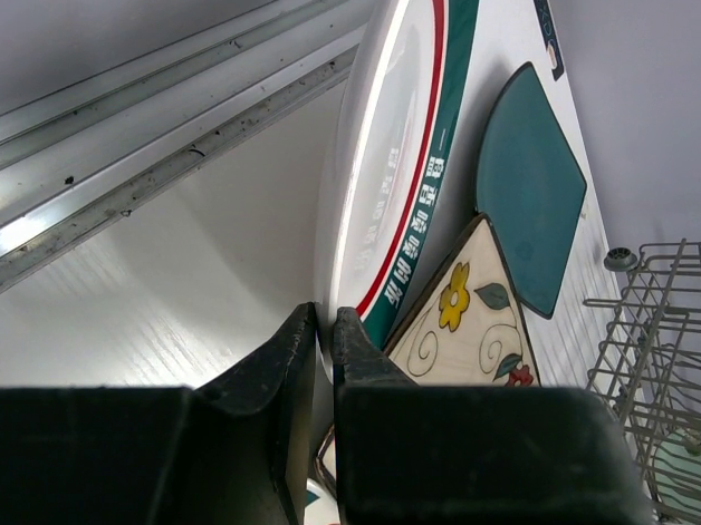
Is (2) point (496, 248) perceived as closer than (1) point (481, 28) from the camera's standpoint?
Yes

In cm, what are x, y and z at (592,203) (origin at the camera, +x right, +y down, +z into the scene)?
(30.2, -7.4, 55.0)

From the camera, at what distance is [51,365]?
0.158 m

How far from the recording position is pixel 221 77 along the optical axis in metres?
0.238

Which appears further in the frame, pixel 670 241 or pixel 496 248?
pixel 670 241

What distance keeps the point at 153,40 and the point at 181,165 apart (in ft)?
0.219

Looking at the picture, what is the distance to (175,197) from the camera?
191 mm

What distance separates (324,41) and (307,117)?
0.237ft

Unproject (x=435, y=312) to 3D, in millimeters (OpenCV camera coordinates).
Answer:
(54, 32, 281)

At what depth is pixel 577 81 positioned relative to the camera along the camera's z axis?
499mm

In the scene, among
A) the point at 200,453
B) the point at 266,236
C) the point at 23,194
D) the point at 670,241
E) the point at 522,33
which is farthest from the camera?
the point at 670,241

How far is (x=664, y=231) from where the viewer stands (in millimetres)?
545

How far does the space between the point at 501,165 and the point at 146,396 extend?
1.185 feet

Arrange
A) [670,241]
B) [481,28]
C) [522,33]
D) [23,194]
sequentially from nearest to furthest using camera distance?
1. [23,194]
2. [481,28]
3. [522,33]
4. [670,241]

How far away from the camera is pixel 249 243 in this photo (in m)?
0.215

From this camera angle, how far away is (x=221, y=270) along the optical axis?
0.205m

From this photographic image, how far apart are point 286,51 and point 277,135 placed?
2.67 inches

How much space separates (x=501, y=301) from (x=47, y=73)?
0.315m

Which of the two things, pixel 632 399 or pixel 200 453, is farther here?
pixel 632 399

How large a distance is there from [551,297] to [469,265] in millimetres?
153

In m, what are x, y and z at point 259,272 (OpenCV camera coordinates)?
(-0.045, 0.005, 0.219)

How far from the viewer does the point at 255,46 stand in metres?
0.250

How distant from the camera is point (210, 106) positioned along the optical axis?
0.772ft
